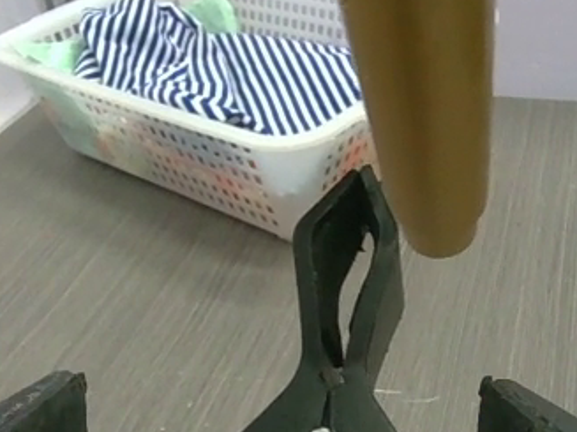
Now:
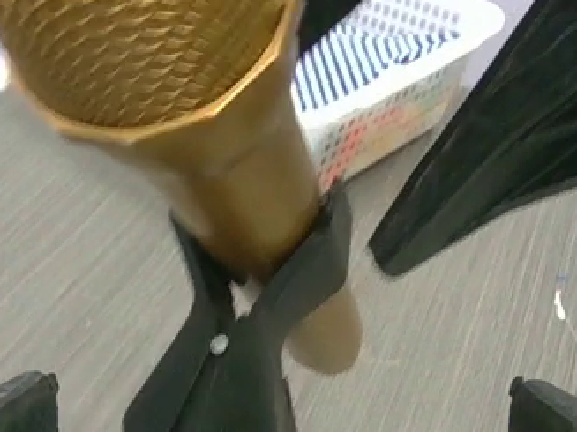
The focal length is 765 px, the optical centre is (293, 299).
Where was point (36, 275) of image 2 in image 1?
[24, 348]
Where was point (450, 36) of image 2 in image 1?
hidden
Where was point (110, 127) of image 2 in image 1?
moved
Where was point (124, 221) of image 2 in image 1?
[115, 277]
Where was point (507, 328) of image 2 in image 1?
[553, 345]
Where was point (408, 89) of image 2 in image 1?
hidden
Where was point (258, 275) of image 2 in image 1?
moved
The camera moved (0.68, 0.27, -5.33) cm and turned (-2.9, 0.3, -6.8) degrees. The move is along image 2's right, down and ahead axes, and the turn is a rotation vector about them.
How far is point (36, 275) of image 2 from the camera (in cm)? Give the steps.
Same point in image 1: (24, 348)
Lens distortion: small
Corrected for the turn = (24, 348) rotated by (2.9, -0.3, 6.8) degrees = (18, 277)
Shift in x = 18 - 36 = -18 px
Pixels from centre = 18 - 293 = -275 px
Depth = (focal length × move right - pixels from centre × move ahead) / shift = (765 × 0.68 - (-275) × (-5.33)) / (-18) = (520.2 - 1465.75) / (-18) = -945.55 / (-18) = 52.5 cm
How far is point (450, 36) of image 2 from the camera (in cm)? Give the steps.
Same point in image 1: hidden, so can't triangulate
Depth ≈ 65.5 cm
